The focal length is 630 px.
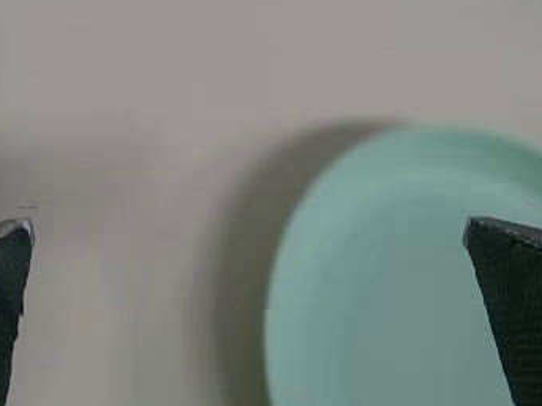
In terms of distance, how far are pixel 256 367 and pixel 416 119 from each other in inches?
5.50

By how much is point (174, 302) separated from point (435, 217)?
4.55 inches

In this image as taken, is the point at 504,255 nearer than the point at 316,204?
Yes

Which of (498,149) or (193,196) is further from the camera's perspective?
(498,149)

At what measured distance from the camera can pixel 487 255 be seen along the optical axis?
0.101 m

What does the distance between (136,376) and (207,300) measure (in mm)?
34

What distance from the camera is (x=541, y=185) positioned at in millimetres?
282

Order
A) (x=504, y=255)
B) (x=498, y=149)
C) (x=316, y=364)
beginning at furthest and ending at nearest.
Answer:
1. (x=498, y=149)
2. (x=316, y=364)
3. (x=504, y=255)

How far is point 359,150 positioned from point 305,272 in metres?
0.054

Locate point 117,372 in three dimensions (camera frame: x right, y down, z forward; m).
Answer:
(-0.044, 0.049, 0.178)

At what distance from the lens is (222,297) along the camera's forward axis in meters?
0.203

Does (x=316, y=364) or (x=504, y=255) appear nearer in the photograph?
(x=504, y=255)

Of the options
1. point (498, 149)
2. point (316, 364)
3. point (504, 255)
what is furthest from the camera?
point (498, 149)

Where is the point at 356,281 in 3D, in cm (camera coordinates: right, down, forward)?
(2.9, 2.8, 22.4)

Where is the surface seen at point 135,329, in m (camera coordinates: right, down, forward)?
(-0.041, 0.038, 0.186)

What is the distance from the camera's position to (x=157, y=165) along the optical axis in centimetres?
21.6

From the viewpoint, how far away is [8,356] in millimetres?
87

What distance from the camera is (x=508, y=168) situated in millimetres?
278

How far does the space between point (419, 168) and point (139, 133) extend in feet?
0.381

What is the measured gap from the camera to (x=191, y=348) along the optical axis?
19.1cm

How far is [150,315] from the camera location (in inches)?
7.48

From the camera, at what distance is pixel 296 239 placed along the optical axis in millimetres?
212

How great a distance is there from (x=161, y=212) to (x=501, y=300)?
0.433 feet
